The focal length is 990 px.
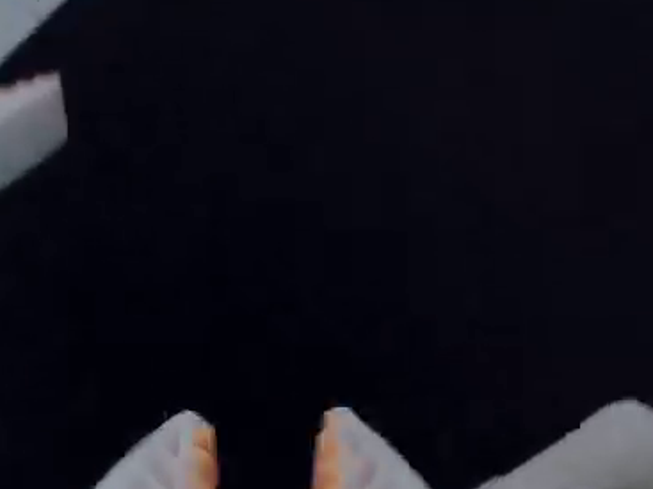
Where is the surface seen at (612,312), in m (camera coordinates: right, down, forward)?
(0.084, 0.019, 0.274)

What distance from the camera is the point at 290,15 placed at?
40.3 cm

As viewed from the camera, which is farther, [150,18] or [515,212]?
[150,18]

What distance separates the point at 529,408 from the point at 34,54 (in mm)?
309

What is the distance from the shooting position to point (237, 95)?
1.260ft

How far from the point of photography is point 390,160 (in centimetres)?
33.8

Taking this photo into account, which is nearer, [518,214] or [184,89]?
[518,214]

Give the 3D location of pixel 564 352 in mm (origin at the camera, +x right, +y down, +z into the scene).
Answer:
(68, 30, 271)

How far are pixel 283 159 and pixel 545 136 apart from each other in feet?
0.314

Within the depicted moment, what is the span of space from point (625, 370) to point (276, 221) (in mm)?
135

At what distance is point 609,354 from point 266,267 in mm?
120

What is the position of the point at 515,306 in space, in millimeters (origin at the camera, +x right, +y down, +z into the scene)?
(56, 18, 286)

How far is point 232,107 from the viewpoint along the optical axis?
1.249 feet

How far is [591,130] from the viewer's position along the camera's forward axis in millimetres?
317

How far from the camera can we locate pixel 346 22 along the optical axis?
390mm

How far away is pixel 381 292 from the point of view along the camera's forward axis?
1.003ft

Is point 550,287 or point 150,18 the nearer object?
point 550,287

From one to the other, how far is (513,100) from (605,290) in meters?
0.087

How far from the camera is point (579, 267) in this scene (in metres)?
0.287

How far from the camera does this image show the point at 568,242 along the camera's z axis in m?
0.294

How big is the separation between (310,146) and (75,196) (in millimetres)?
99
